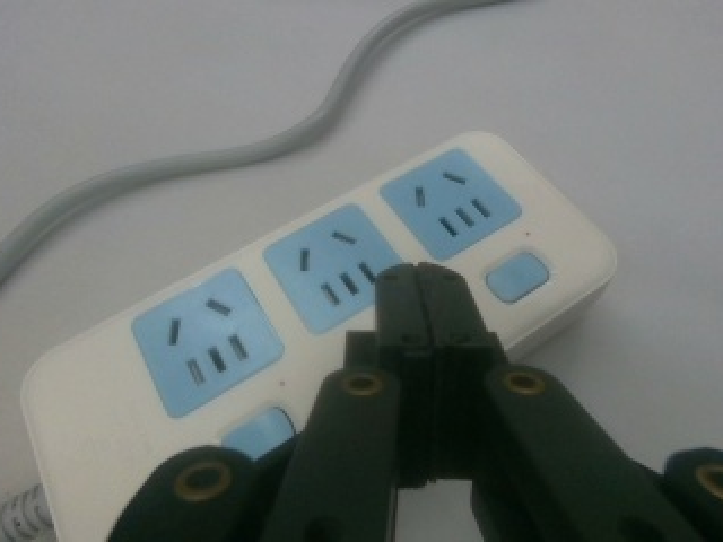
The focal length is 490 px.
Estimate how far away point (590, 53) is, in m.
0.23
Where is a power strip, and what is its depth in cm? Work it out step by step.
Location: (197, 371)
Edge pixels: (41, 471), (570, 206)
Apparent span = √((570 − 41)² + (471 − 206)²) = 592 px
Actual span ≈ 16.5 cm
Distance from the camera = focal length × actual span ÷ apparent span = 490 × 16.5 ÷ 592 = 13.7 cm
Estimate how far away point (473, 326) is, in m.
0.08
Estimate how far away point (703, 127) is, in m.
0.21
